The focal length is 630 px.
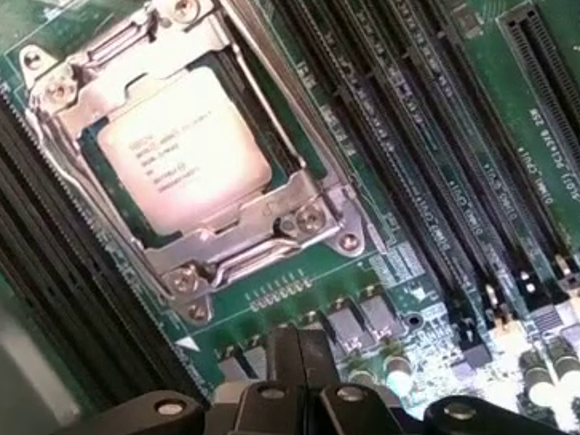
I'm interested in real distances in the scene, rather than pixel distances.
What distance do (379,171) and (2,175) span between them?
4.68 inches

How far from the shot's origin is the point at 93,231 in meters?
0.203

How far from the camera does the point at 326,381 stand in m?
0.130

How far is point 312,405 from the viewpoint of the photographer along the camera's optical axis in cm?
12.1

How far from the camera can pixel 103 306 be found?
0.207 metres

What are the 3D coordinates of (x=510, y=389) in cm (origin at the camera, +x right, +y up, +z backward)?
(6.7, -5.2, -19.9)

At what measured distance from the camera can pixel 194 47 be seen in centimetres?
16.8

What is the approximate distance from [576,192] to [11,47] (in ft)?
0.552

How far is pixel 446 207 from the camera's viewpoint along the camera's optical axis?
0.584ft

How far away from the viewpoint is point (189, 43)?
0.168 meters

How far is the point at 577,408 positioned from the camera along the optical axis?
19.8 cm

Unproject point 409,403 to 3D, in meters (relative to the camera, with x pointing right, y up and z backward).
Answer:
(0.038, -0.059, -0.205)

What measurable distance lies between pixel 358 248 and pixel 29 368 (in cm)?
12.6

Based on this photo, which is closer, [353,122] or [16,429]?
[353,122]

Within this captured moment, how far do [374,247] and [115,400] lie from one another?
10.9 centimetres

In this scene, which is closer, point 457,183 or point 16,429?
point 457,183

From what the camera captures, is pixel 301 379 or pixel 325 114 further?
pixel 325 114

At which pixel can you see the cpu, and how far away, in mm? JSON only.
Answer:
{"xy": [179, 149], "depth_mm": 179}
